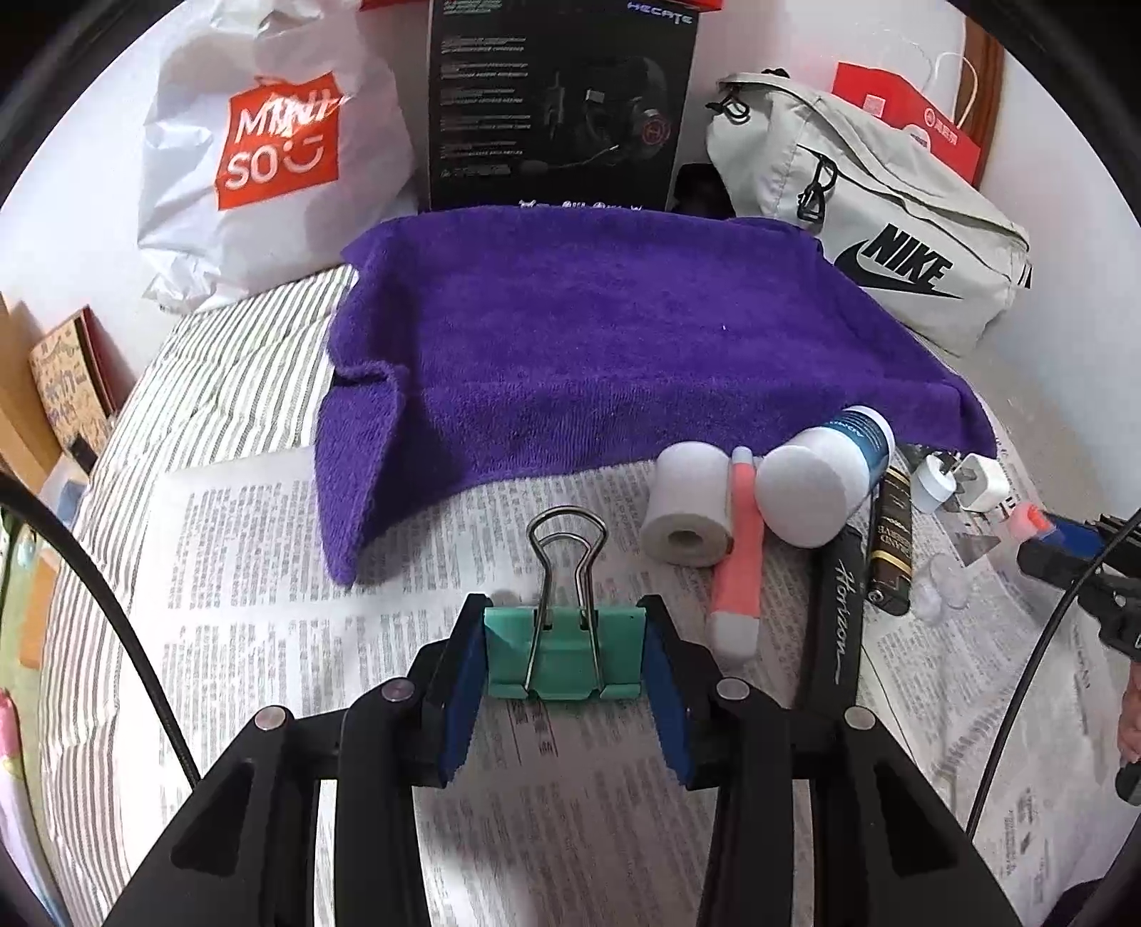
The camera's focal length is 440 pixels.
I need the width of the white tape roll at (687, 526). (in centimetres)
2.5 cm
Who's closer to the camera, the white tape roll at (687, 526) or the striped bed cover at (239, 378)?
The white tape roll
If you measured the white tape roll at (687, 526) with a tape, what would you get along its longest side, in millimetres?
40 mm
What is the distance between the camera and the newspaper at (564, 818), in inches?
3.6 in
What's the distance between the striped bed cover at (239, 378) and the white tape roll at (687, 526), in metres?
0.237 m
